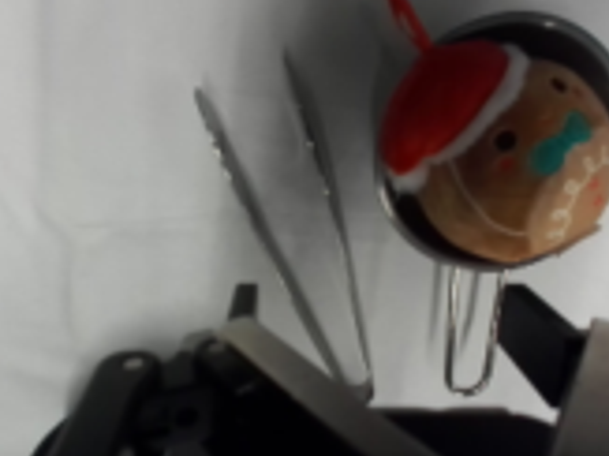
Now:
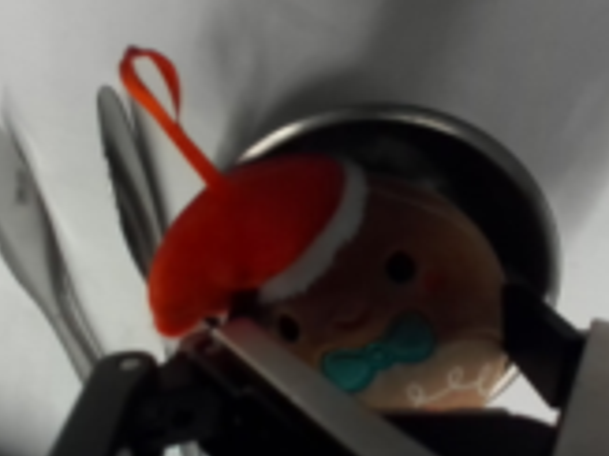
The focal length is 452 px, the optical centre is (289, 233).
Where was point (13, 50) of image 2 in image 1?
[209, 48]
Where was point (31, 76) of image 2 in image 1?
[222, 63]
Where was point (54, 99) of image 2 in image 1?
[238, 76]
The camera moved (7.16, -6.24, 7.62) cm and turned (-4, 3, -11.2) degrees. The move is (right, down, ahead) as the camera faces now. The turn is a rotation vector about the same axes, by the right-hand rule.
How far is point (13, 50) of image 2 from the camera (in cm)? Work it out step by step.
Match in image 1: (209, 48)
Lens distortion: small
Corrected for the turn = (209, 48) rotated by (4, -3, 11.2) degrees = (224, -7)
Disparity in x = 224 - 13 = 211 px
Pixels from centre = 224 - 289 = -65 px
Depth = (focal length · move right - pixels from centre · move ahead) / disparity = (452 · 7.16 - (-65) · 7.62) / 211 = (3236.32 - (-495.3)) / 211 = 3731.62 / 211 = 17.7 cm
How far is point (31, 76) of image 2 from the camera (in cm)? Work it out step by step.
Match in image 1: (222, 63)
Lens distortion: small
Corrected for the turn = (222, 63) rotated by (4, -3, 11.2) degrees = (234, 12)
Disparity in x = 234 - 31 = 203 px
Pixels from centre = 234 - 289 = -55 px
Depth = (focal length · move right - pixels from centre · move ahead) / disparity = (452 · 7.16 - (-55) · 7.62) / 203 = (3236.32 - (-419.1)) / 203 = 3655.42 / 203 = 18.0 cm
